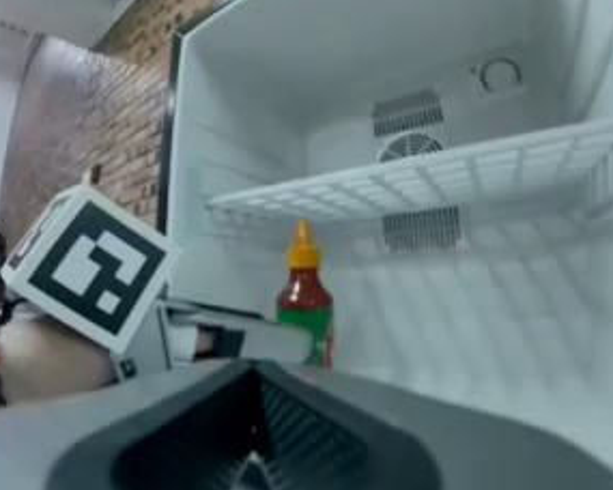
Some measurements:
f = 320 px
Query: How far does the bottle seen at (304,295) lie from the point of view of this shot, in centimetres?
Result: 29.9 cm
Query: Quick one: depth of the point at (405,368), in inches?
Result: 14.9 in
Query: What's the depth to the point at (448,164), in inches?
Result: 8.7 in
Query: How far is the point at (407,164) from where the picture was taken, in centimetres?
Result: 22.3 cm
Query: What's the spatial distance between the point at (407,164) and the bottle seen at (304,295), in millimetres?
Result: 146 mm
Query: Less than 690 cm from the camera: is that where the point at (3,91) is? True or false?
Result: True
